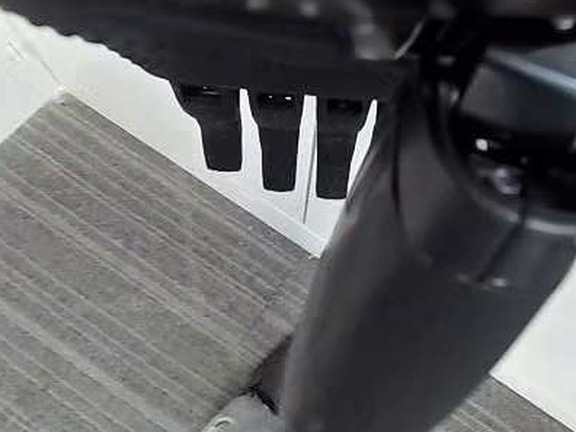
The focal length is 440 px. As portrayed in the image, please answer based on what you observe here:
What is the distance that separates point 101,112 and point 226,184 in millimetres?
228

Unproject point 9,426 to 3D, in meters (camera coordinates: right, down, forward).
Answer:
(-0.324, 0.248, 0.586)

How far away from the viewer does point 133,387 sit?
59.9 cm

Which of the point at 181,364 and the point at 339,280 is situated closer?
the point at 339,280

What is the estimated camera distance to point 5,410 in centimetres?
59.0

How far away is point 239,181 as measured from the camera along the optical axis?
1.995 ft

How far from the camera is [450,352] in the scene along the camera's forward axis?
0.066 m

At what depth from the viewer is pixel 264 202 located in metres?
0.614

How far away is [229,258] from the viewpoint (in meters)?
0.652

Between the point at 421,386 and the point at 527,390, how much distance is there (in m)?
0.685

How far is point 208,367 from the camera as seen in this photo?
60.9 cm

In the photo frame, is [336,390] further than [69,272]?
No

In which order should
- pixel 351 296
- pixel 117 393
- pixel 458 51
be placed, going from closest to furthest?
1. pixel 458 51
2. pixel 351 296
3. pixel 117 393

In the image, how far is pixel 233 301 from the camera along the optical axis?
2.083ft

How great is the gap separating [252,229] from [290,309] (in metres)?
0.129

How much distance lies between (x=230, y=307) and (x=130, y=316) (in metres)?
0.127

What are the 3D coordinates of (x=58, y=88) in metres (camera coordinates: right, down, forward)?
(-0.342, -0.195, 0.717)

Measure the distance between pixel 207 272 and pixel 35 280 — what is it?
0.214 m

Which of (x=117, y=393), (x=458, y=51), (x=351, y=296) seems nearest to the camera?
(x=458, y=51)

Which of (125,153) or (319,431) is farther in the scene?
(125,153)

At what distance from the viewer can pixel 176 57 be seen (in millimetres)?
68

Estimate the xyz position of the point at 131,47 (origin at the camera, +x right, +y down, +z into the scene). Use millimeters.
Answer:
(-22, -24, 65)
